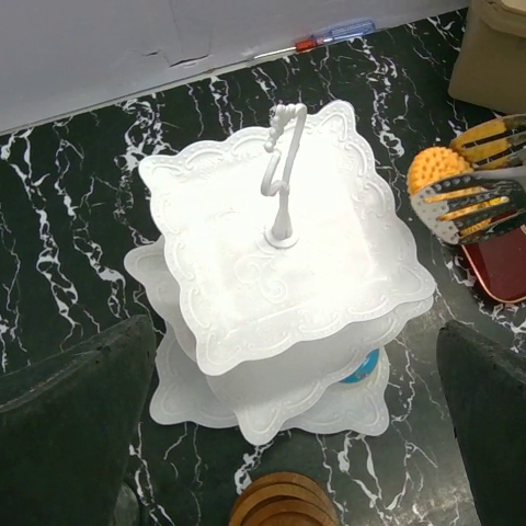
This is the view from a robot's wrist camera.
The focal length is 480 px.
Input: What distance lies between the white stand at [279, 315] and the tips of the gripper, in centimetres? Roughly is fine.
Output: 13 cm
